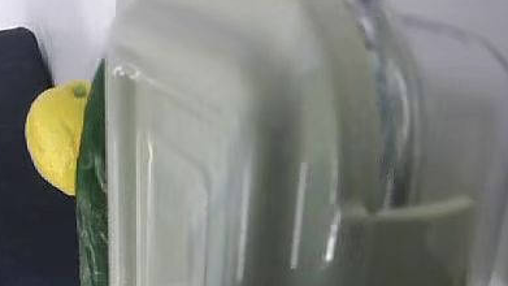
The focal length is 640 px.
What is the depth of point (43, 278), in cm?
40.5
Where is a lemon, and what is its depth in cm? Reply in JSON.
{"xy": [56, 112], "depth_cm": 31.8}
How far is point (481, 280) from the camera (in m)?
0.14
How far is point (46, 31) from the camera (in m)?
0.47
